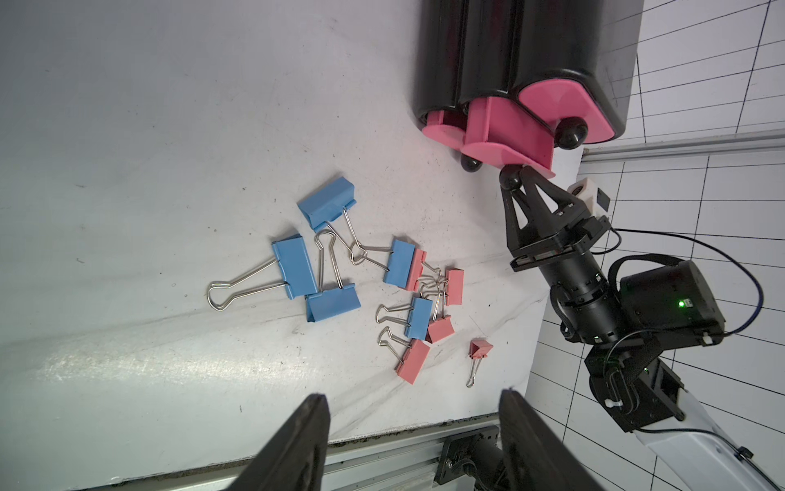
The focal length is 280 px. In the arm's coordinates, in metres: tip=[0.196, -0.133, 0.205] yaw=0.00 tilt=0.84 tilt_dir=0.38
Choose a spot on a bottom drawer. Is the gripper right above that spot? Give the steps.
Bottom drawer: pixel (442, 132)
Where the gripper would land: (238, 281)
Gap right in the picture ≈ 0.219 m
Gap up in the picture ≈ 0.129 m
Picture right, in the arm's axes = (cos(yaw), sin(yaw)) = (cos(0.00), sin(0.00)) = (1.000, 0.000)
Picture up, in the arm's axes = (-sin(yaw), cos(yaw)) = (0.000, 1.000)
Move = gap right · picture right + gap up · picture up = 0.219 · (1.000, 0.000) + 0.129 · (0.000, 1.000) = (0.219, 0.129) m
Target = tip + move = (0.196, -0.133) + (0.219, 0.129) = (0.415, -0.004) m
Length of the move = √(0.219² + 0.129²) = 0.254 m
Lined up (within 0.02 m)? 0.254 ≥ 0.02, so no
